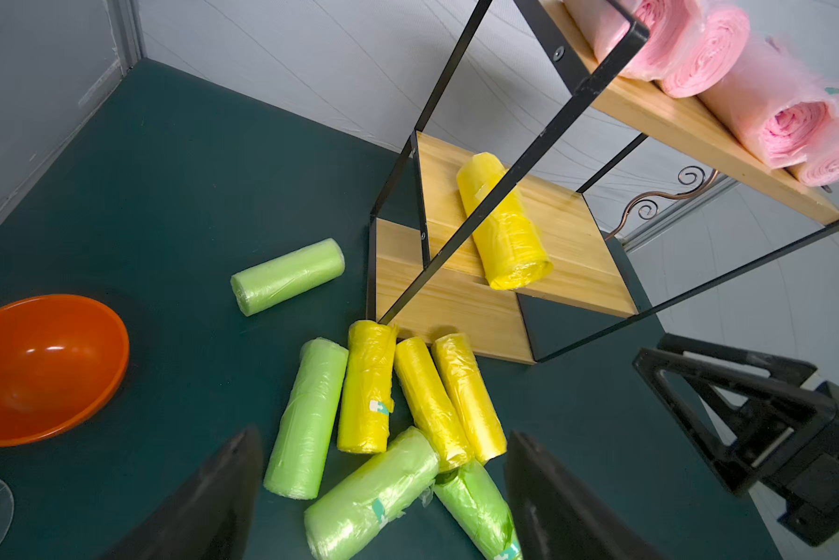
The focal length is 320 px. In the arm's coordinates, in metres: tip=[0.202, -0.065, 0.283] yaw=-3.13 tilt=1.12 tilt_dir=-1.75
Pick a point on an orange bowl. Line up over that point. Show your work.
Orange bowl: pixel (32, 370)
Spot straight below the gripper: (285, 489)
Offset right in the picture ~ -0.223 m
Offset up in the picture ~ 0.077 m
Picture right, in the arm's axes = (cos(yaw), sin(yaw)) = (cos(-3.13), sin(-3.13)) = (-1.000, -0.012)
Picture up, in the arm's axes = (-sin(yaw), cos(yaw)) = (0.012, -1.000)
Move = offset right * picture right + offset up * picture up = -0.223 * (-1.000, -0.012) + 0.077 * (0.012, -1.000) = (0.224, -0.074) m
Target = tip + move = (0.202, -0.065) + (0.224, -0.074) = (0.426, -0.139) m
Length of the move = sqrt(0.224**2 + (-0.074)**2) = 0.236 m
Lined up to begin with (within 0.02 m)? 0.236 >= 0.02, so no
